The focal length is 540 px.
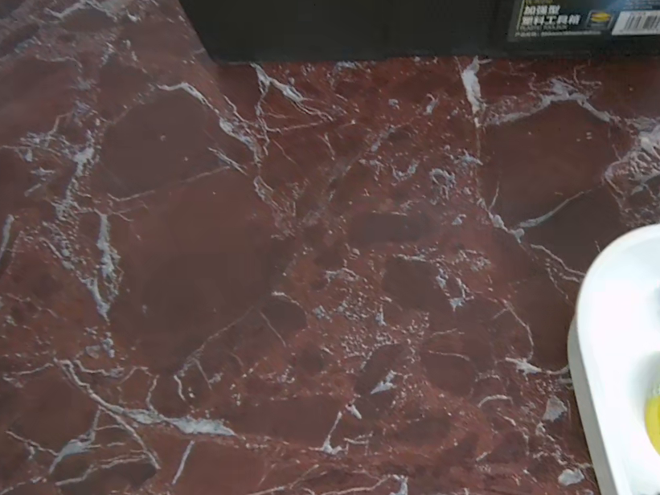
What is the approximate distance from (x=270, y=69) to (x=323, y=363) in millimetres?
202

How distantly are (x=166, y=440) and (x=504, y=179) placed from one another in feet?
0.810

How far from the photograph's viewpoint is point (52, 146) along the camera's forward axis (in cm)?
39.3

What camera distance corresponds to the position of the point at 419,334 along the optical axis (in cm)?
31.3

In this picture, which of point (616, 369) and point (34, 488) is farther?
point (34, 488)

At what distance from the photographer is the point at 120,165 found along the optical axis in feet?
1.247

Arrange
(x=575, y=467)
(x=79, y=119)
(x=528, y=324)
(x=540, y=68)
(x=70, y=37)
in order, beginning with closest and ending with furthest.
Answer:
(x=575, y=467), (x=528, y=324), (x=540, y=68), (x=79, y=119), (x=70, y=37)

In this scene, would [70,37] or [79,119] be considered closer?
[79,119]

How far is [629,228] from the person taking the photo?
1.039 ft

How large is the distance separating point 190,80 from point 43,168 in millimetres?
114

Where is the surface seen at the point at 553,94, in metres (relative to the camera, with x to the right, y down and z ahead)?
(0.153, -0.098, 0.352)

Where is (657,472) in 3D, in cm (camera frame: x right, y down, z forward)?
(16.8, 10.7, 26.9)

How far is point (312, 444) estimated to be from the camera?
0.302 meters

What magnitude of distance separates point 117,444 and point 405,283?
18.3 cm

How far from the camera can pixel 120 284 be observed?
0.350 m

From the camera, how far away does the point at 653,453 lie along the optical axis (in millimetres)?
273

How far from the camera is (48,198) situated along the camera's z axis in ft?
1.244

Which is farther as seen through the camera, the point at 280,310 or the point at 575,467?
the point at 280,310

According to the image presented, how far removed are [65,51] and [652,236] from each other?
1.373 ft

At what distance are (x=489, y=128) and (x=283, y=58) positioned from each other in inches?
5.96

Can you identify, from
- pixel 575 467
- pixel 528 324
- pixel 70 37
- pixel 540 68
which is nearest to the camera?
pixel 575 467

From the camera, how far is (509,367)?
300 millimetres

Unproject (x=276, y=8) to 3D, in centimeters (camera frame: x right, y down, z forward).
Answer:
(-3.2, -13.9, 33.2)
